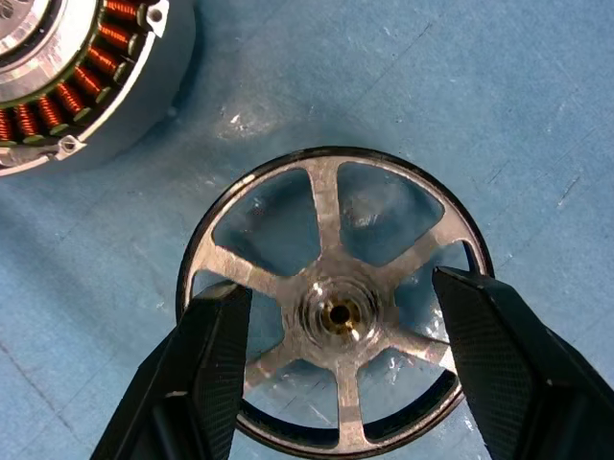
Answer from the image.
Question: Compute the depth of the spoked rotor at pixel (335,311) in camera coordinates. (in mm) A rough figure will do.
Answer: 99

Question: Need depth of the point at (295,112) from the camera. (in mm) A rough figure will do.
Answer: 111

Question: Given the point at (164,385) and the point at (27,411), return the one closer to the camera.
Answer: point at (164,385)

